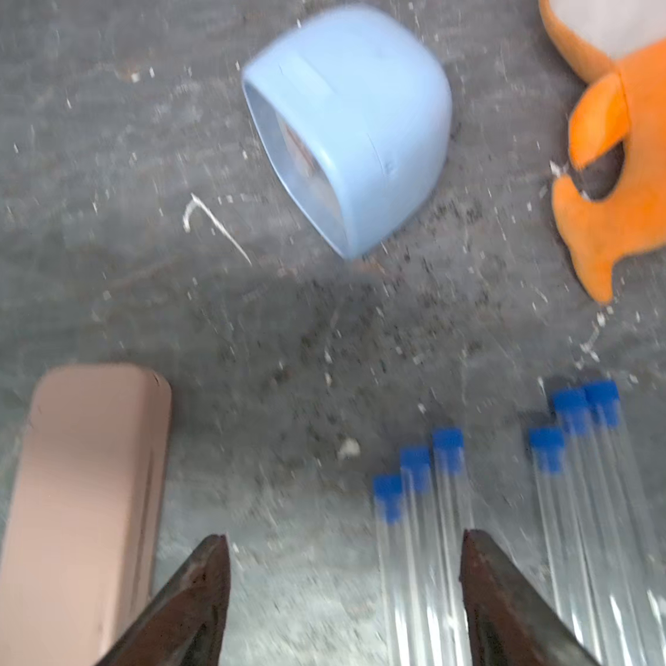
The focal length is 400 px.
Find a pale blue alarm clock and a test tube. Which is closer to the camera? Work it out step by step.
Pale blue alarm clock: pixel (349, 96), depth ≈ 16.6 cm
Test tube: pixel (639, 538), depth ≈ 19.2 cm
Comparison: 16.6 < 19.2
Closer to the camera: pale blue alarm clock
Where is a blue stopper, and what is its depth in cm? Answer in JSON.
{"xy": [388, 483], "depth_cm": 21.0}
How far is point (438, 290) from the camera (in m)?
0.238
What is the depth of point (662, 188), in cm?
20.0
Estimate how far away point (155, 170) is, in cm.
29.1
